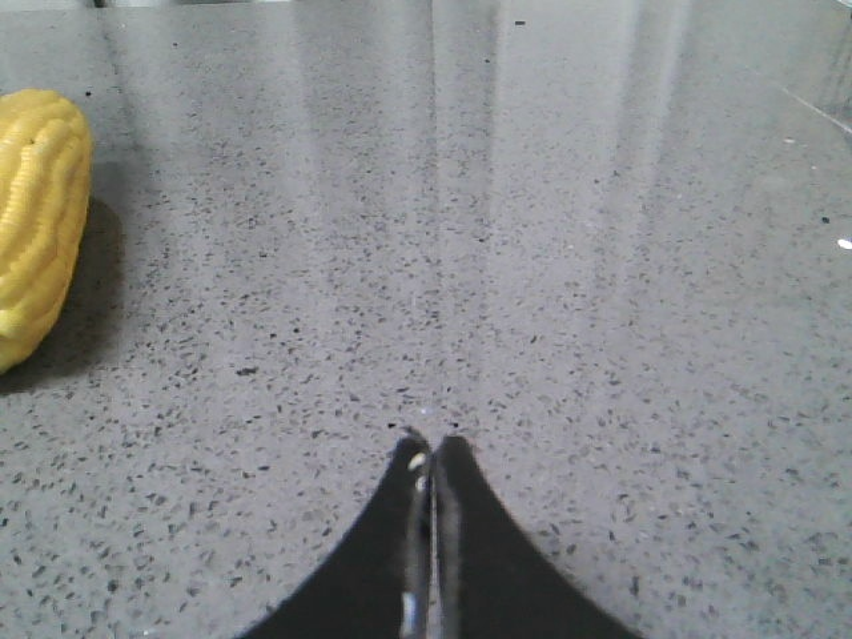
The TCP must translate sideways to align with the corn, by 137 mm to the left.
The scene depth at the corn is 236 mm.
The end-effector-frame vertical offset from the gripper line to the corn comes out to 44 mm up.
